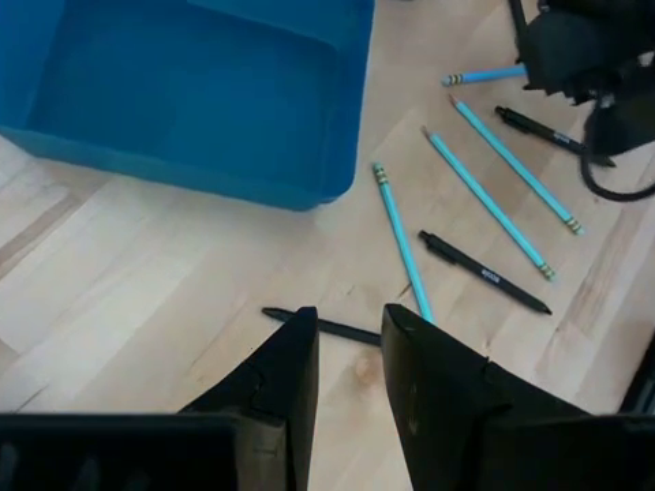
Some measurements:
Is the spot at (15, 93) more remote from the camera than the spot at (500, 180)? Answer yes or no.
No.
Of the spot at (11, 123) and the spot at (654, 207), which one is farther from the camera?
spot at (654, 207)
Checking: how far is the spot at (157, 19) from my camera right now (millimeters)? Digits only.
368
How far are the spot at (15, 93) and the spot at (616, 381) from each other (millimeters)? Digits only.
564
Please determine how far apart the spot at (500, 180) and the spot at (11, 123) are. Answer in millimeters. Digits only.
417
